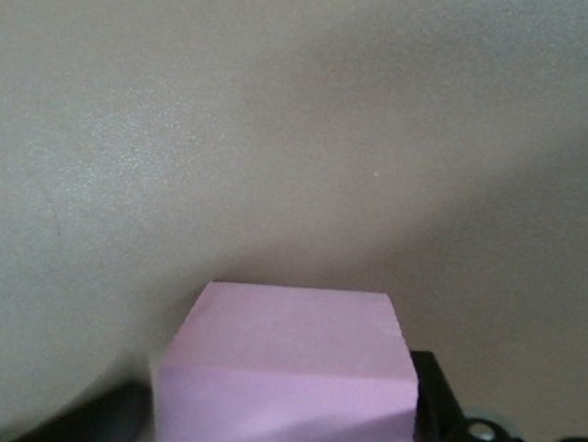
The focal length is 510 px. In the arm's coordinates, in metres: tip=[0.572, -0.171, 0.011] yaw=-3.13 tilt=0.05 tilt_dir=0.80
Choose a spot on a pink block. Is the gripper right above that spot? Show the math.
Pink block: at (281, 395)
Going straight down, the gripper lands at: (279, 382)
Gap right in the picture ~ 0.005 m
Gap up in the picture ~ 0.020 m (measured in the arm's xy plane; from this camera angle, the point appears below the landing spot)
Picture right, in the arm's axes = (cos(yaw), sin(yaw)) = (cos(-3.13), sin(-3.13)) = (-1.000, -0.012)
Picture up, in the arm's axes = (-sin(yaw), cos(yaw)) = (0.012, -1.000)
Move = gap right * picture right + gap up * picture up = 0.005 * (-1.000, -0.012) + 0.020 * (0.012, -1.000) = (-0.005, -0.020) m
Target = tip + move = (0.572, -0.171) + (-0.005, -0.020) = (0.567, -0.191) m
Distance to move = sqrt((-0.005)**2 + (-0.020)**2) = 0.021 m
Lined up (within 0.02 m)? 0.021 >= 0.02, so no
